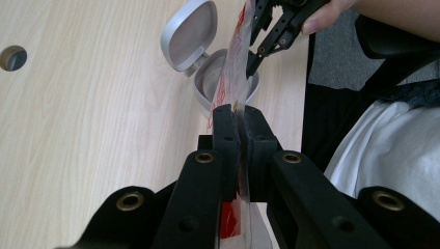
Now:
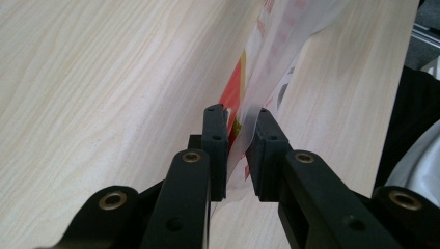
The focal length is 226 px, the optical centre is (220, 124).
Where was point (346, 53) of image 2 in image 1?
hidden
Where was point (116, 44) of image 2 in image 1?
[109, 175]
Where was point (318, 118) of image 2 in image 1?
hidden
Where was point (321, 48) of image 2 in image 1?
hidden
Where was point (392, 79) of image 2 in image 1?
[298, 134]
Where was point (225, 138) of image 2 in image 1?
on the gripper
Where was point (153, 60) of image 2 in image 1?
[137, 178]
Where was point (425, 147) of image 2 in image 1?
[337, 163]
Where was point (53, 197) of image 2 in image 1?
out of view
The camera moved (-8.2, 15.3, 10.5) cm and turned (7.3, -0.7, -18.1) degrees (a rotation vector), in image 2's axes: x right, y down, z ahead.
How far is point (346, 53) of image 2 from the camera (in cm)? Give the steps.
Match in image 1: hidden, so can't triangulate
Depth by eye ≈ 25.9 cm
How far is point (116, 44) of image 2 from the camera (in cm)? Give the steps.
Match in image 1: (109, 175)
Lens distortion: small
Corrected for the turn = (109, 175) rotated by (-7.3, 0.7, 18.1) degrees = (94, 167)
Parallax in y = 167 − 44 = 123 px
Pixels from centre = 167 − 124 = 43 px
Depth = (focal length × move down − pixels from centre × move ahead) / parallax = (226 × 15.3 − 43 × 10.5) / 123 = (3457.8 − 451.5) / 123 = 3006.3 / 123 = 24.4 cm
